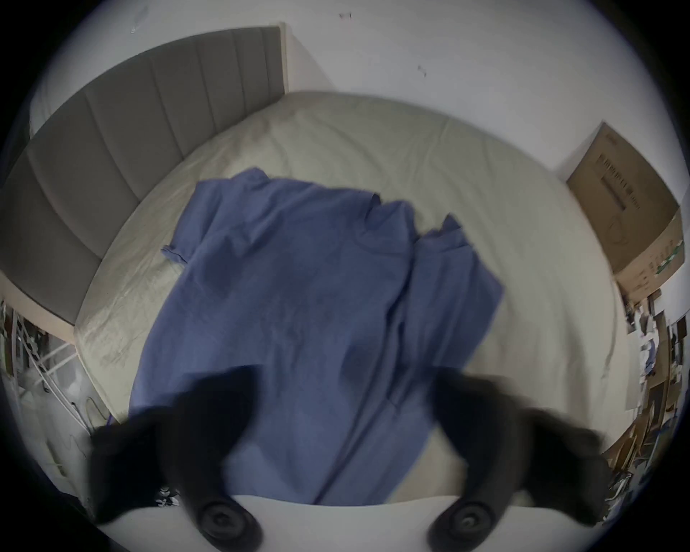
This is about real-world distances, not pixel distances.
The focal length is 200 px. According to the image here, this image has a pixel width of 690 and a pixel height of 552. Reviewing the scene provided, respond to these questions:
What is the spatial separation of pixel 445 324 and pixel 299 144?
0.361m

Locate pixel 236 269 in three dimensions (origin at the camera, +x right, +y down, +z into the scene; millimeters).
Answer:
(-118, -8, 201)

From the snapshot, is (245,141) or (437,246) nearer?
(437,246)

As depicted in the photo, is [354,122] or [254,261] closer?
[254,261]

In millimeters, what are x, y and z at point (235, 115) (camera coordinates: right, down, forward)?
(-321, -470, 412)

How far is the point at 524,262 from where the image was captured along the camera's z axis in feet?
0.739

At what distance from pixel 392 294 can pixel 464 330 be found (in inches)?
3.20

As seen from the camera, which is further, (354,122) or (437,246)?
(354,122)

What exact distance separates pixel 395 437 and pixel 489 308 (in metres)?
0.158

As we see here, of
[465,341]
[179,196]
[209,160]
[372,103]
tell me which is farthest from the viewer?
[372,103]

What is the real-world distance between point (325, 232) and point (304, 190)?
71mm

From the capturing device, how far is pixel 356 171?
0.912 ft

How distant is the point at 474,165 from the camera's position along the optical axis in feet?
1.085

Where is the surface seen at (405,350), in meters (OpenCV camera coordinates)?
(0.049, 0.061, 0.156)

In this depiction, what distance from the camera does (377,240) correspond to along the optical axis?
0.701 ft

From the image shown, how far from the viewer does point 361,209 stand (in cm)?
23.0

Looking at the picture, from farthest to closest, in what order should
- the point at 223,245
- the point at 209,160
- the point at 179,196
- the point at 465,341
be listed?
1. the point at 209,160
2. the point at 179,196
3. the point at 223,245
4. the point at 465,341

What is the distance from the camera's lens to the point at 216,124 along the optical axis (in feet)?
1.272

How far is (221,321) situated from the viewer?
0.177 meters

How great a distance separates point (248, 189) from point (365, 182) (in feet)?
0.536

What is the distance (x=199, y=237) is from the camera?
21.3 cm

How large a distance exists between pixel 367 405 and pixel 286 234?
0.624 ft

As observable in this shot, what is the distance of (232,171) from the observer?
0.274 meters
